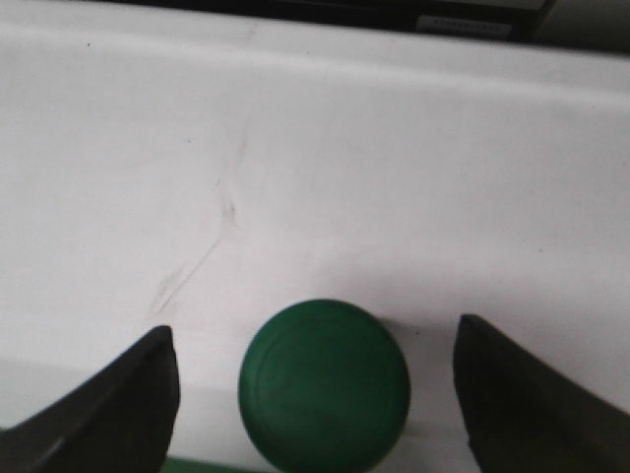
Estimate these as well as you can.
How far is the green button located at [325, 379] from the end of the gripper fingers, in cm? 1.5
